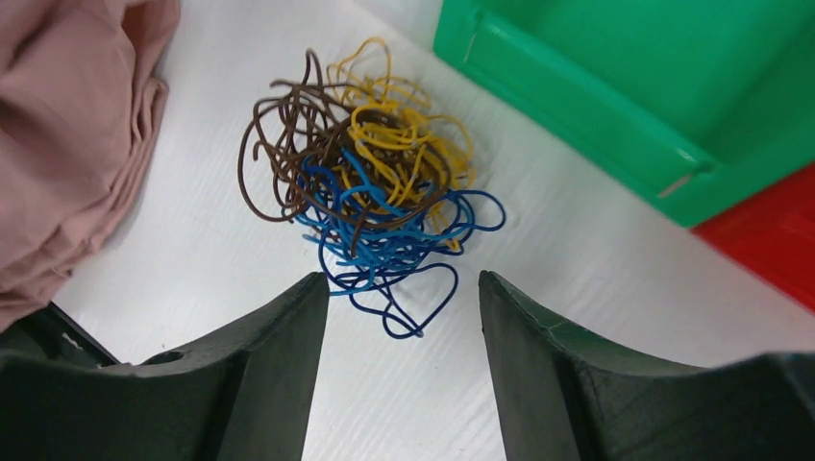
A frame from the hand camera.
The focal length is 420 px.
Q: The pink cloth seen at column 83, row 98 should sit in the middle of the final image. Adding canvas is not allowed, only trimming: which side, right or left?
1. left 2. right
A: 2
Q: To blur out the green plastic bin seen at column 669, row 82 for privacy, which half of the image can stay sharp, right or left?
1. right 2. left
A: 2
